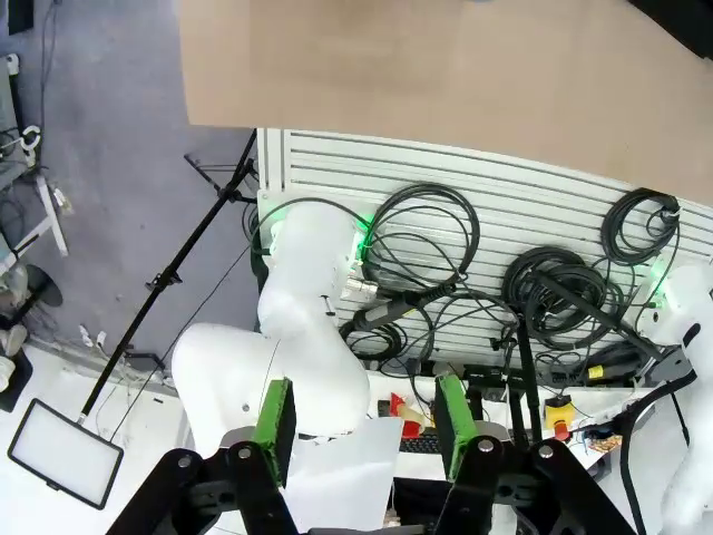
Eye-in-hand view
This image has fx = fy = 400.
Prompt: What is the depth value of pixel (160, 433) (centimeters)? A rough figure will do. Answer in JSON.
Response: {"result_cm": 237}

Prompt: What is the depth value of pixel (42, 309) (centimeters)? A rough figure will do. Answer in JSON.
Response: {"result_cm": 231}

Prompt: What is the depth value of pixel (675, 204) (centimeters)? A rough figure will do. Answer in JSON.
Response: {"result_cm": 59}

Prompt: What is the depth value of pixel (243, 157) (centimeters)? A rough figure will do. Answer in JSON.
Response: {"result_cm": 120}

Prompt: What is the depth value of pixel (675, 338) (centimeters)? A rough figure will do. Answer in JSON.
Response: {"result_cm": 65}

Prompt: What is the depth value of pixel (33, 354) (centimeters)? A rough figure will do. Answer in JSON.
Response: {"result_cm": 250}

